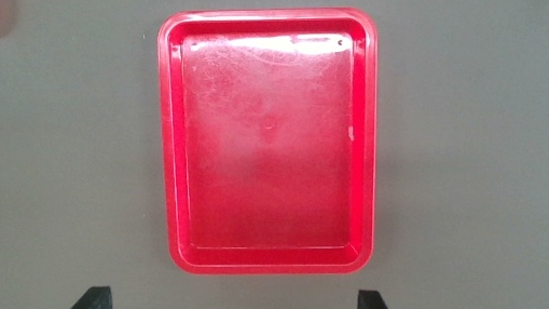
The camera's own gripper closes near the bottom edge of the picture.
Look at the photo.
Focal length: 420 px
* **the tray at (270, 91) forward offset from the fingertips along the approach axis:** 386 millimetres
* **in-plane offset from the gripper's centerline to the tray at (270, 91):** right: 18 millimetres, then up: 88 millimetres
